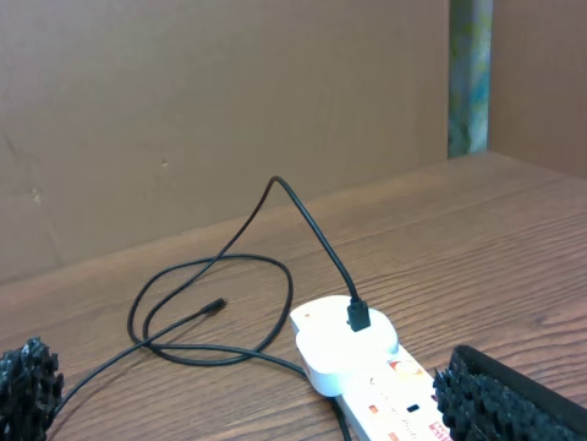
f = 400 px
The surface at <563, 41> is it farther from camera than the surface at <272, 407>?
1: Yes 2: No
1
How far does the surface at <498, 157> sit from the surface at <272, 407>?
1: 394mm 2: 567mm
2
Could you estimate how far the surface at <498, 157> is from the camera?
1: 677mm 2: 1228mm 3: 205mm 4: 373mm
1
